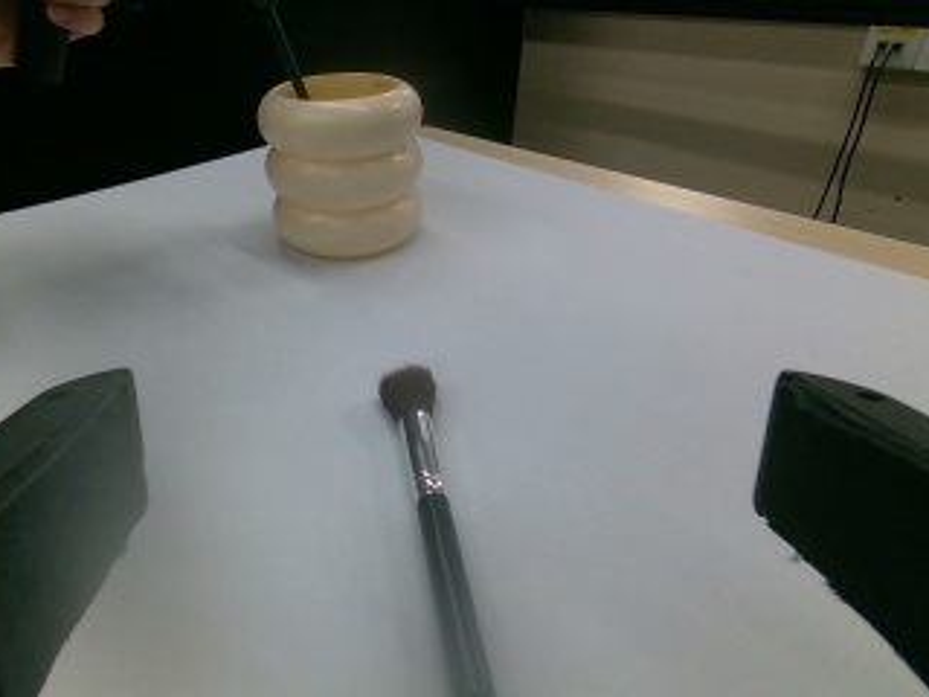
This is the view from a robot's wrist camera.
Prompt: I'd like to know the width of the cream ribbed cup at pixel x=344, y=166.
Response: 9.9 cm

